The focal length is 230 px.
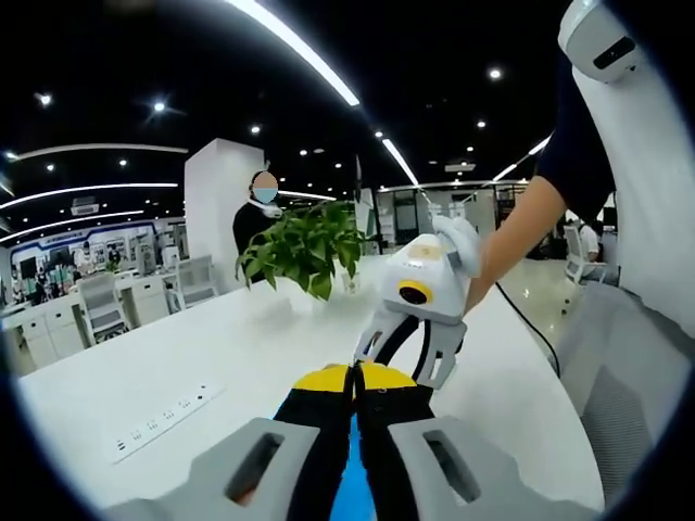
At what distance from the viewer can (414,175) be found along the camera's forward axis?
5357mm

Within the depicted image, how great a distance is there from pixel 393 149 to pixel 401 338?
480.3 cm

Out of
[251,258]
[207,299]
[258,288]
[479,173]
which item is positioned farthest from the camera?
[479,173]

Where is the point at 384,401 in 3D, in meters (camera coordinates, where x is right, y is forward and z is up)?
(0.012, 0.070, -0.050)

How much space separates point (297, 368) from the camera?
0.401 meters

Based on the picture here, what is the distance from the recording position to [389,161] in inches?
197.53

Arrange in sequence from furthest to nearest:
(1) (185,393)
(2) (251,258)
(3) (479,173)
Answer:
(3) (479,173)
(2) (251,258)
(1) (185,393)

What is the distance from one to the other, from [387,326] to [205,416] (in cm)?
32.2

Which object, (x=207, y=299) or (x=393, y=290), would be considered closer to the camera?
(x=393, y=290)

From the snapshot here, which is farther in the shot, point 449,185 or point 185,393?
point 449,185

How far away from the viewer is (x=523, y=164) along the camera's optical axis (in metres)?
4.330

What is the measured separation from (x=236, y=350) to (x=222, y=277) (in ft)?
8.993

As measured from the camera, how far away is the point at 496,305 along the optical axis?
564 millimetres

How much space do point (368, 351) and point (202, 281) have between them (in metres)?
2.693

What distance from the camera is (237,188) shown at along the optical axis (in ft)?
9.813

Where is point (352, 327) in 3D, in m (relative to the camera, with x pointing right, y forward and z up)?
(0.000, 0.575, -0.170)

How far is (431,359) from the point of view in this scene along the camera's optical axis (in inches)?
6.72

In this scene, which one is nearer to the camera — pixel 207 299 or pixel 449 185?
pixel 207 299

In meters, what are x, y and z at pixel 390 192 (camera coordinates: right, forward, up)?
(0.930, 5.402, 1.686)

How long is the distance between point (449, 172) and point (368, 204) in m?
4.277

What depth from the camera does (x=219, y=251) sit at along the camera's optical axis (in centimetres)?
272.5

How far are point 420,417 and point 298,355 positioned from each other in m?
0.443

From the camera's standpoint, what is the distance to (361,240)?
0.694 metres
